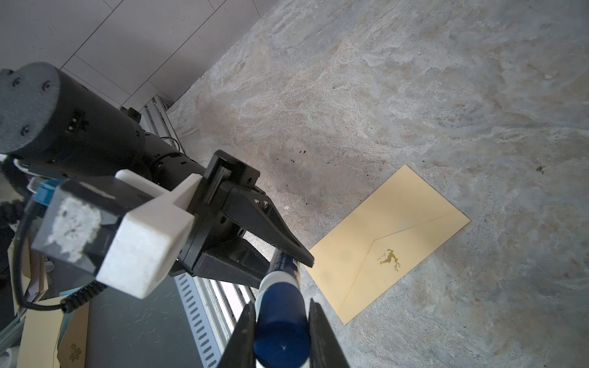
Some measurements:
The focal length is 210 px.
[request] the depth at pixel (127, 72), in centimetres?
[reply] It's roughly 51.0cm from the lens.
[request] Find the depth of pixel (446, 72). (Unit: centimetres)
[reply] 33.7cm or so.
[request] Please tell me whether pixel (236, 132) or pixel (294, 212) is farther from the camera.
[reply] Probably pixel (236, 132).
